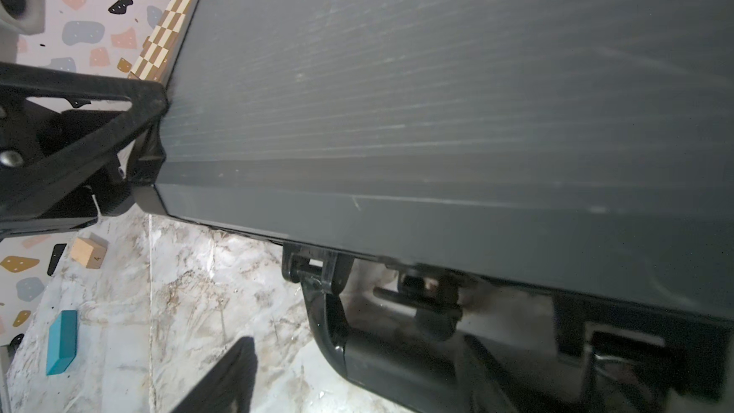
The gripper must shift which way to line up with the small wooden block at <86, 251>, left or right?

Left

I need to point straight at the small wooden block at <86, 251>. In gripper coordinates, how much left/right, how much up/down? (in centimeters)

34.9 cm left / 14.1 cm down

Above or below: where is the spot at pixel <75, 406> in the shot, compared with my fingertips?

Below

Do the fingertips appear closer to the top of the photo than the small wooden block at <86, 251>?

No

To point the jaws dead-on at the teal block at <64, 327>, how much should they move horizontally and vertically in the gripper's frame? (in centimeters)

35.3 cm left / 20.2 cm down

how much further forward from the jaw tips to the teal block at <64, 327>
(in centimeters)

16.9 cm

